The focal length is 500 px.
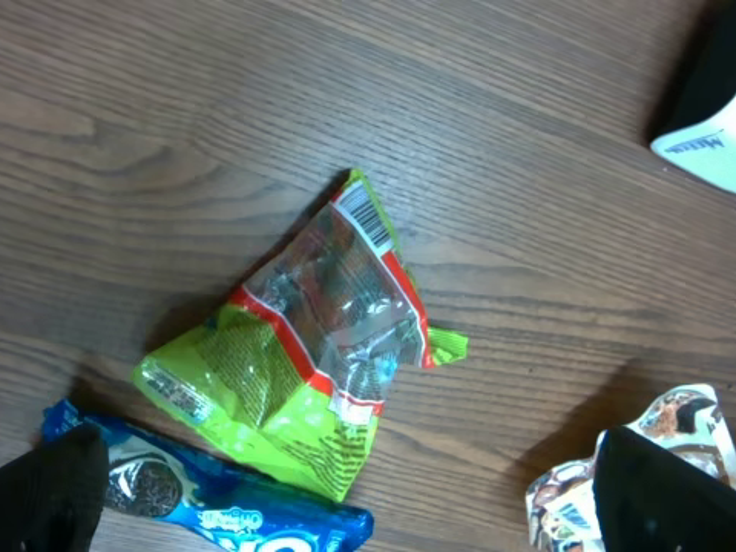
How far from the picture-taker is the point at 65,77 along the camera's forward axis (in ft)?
0.808

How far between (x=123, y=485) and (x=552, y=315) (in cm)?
27.1

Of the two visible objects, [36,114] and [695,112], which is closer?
[36,114]

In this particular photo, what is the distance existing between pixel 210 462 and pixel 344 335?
0.117 m

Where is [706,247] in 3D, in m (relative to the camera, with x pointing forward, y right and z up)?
(0.348, 0.230, 0.019)

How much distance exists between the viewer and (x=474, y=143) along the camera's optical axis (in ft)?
0.985

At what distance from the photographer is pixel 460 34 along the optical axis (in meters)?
0.288

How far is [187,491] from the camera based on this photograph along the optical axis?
25.7cm

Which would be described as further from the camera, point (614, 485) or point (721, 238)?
point (721, 238)

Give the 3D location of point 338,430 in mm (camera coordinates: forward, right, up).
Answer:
(268, -16, -83)

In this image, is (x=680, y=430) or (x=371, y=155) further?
(x=680, y=430)

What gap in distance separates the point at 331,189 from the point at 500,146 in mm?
106

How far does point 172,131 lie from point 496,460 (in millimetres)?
288

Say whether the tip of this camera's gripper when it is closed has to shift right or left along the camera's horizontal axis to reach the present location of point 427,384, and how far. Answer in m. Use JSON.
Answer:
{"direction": "right", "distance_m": 0.042}

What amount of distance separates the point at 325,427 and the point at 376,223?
0.110m

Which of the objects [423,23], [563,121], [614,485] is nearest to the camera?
[614,485]

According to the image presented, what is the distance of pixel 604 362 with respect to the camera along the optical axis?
0.345 metres

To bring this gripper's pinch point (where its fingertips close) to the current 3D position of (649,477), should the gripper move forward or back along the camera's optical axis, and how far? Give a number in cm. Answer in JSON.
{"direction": "back", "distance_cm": 1.8}

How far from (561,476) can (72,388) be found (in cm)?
30.4

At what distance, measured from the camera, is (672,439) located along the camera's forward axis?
31.0 cm

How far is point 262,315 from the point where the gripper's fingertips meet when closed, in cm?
18.0

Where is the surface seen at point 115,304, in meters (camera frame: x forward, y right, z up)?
(0.268, -0.140, -0.016)

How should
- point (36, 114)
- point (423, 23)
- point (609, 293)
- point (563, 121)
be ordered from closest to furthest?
point (36, 114) → point (423, 23) → point (563, 121) → point (609, 293)

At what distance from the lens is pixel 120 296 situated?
0.268m

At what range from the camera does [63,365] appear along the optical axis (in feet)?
0.875

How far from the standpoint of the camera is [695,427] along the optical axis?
0.309m

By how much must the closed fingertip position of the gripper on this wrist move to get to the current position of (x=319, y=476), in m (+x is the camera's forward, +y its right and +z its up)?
(0.191, -0.023, -0.082)
